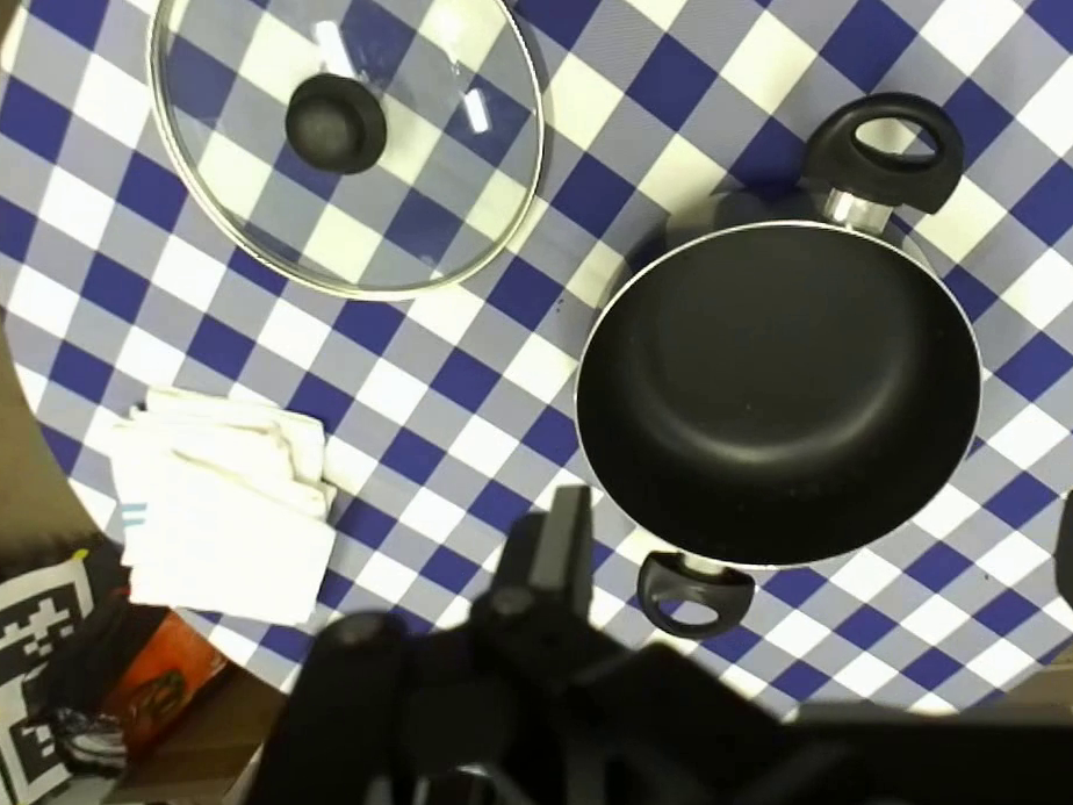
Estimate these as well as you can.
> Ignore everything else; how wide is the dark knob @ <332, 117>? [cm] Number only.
5
